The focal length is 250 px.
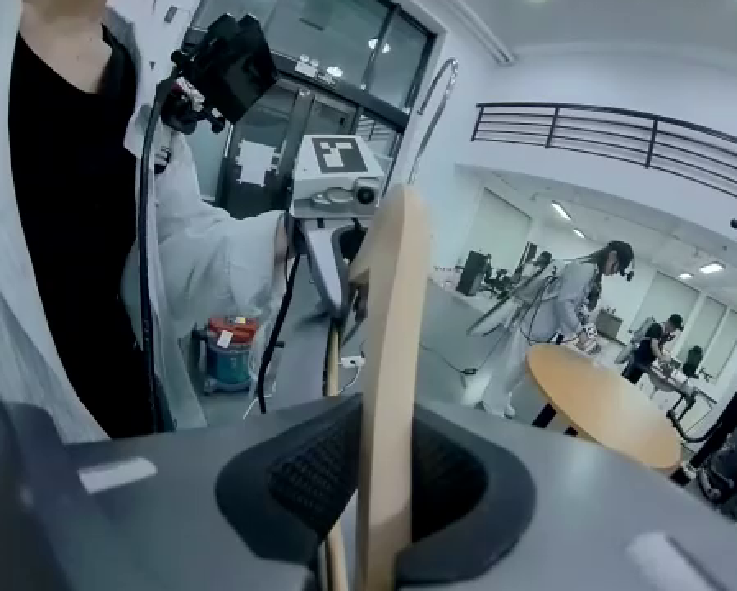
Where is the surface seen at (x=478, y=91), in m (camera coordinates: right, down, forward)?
(2.344, -4.481, 4.073)

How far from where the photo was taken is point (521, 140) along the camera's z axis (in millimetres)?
3570

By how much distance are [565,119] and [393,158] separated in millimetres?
3311

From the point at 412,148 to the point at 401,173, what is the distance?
524mm

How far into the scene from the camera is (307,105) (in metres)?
3.364

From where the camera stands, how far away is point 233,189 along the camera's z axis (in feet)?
11.603

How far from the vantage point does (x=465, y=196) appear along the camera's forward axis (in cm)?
532.2

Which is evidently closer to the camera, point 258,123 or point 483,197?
point 258,123

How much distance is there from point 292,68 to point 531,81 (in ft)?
14.762

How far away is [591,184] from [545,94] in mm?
2147

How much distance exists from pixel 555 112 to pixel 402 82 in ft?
9.678

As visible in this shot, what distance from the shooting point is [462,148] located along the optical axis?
4619 mm

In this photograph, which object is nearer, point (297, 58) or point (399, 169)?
point (297, 58)

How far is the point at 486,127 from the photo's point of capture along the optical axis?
13.621 feet

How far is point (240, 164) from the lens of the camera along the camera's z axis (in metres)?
3.399

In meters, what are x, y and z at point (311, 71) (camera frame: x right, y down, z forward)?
(-1.001, -3.520, 3.033)

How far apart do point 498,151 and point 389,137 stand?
2.184 metres

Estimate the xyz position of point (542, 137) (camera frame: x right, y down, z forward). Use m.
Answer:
(3.033, -2.772, 3.227)

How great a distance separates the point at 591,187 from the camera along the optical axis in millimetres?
2660

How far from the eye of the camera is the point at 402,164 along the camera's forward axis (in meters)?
4.289
